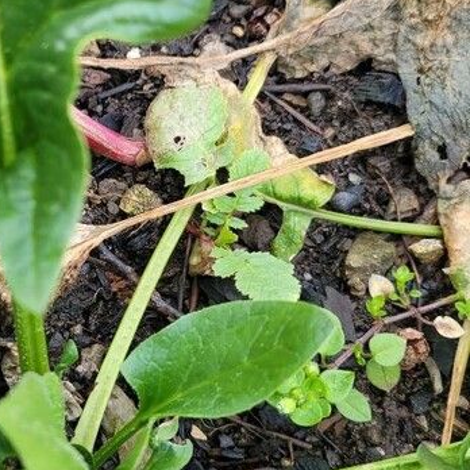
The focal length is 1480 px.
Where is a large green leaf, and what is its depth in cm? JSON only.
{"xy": [224, 358], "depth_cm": 30.5}
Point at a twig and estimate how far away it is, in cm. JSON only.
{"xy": [253, 180], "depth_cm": 37.2}
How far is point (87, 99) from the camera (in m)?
0.39
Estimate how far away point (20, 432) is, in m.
0.24
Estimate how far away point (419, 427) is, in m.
0.37
